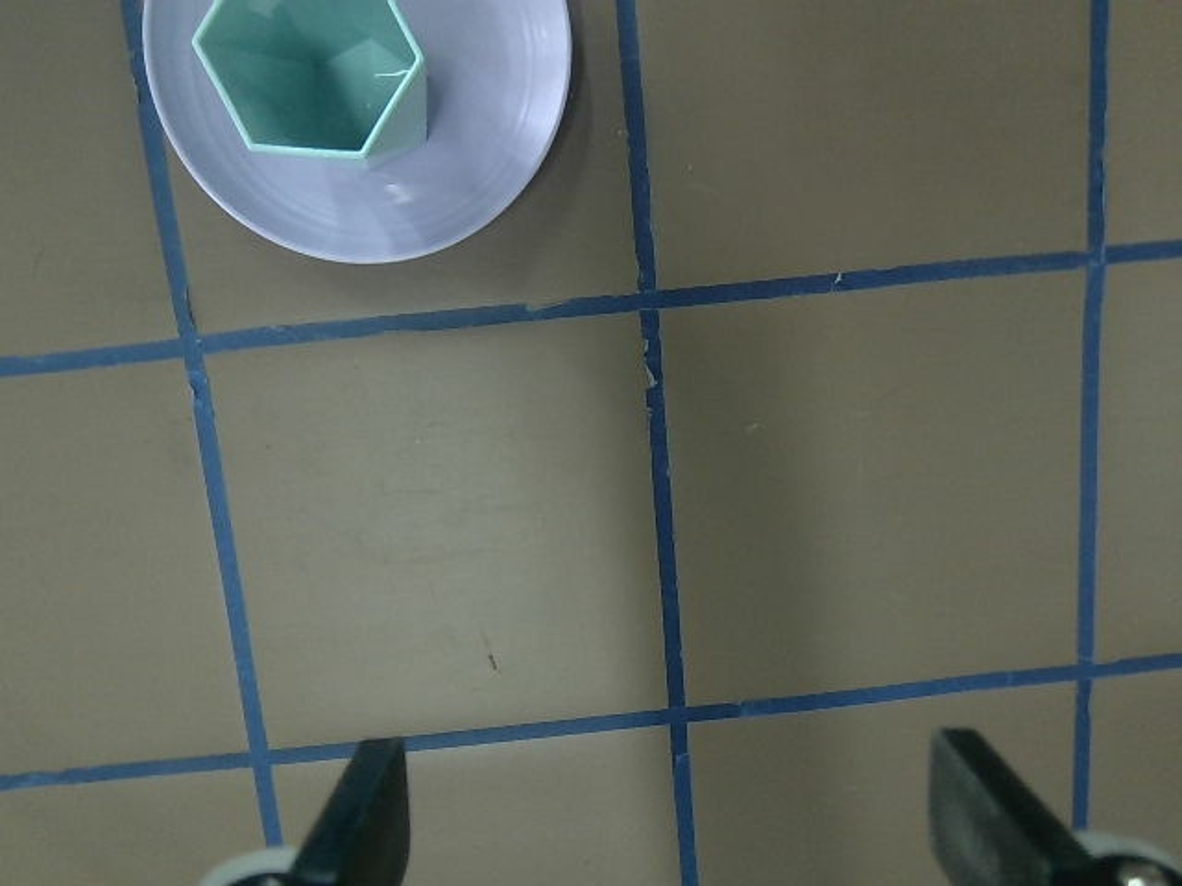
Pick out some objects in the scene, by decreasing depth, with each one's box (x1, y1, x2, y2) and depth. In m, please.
- white plate: [144, 0, 571, 264]; 0.429 m
- green hexagonal cup: [192, 0, 427, 161]; 0.428 m

